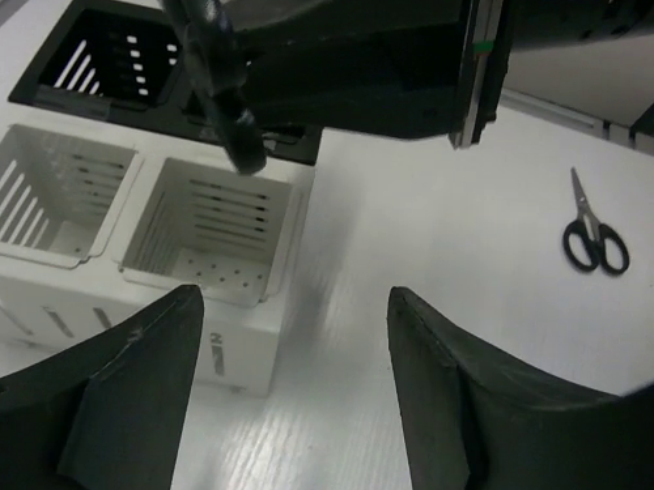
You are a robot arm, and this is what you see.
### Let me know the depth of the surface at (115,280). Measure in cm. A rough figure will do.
25

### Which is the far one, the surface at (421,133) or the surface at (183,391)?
surface at (421,133)

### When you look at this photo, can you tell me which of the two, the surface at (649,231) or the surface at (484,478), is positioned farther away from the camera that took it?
surface at (649,231)

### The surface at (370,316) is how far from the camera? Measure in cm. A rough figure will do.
40

